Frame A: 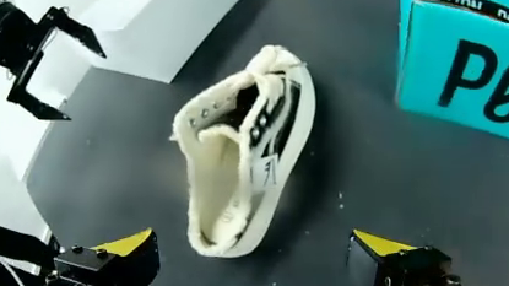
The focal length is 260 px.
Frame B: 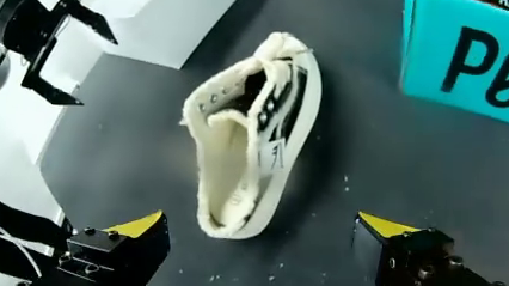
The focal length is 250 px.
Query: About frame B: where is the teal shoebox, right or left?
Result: right
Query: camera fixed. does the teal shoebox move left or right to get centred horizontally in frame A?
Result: left
